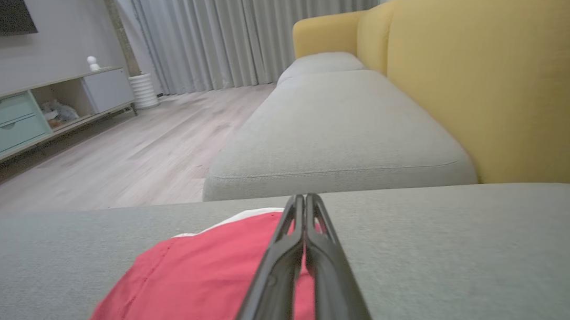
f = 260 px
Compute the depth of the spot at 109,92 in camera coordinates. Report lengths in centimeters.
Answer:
Estimated at 251.5cm.
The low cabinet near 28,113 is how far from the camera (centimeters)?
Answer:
Maybe 183.1cm.
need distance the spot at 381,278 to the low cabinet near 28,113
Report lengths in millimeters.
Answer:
2479mm
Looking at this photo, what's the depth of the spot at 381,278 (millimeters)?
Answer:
I'd say 203mm.
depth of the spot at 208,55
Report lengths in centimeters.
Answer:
It's 354.1cm away.
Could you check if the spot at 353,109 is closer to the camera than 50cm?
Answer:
No
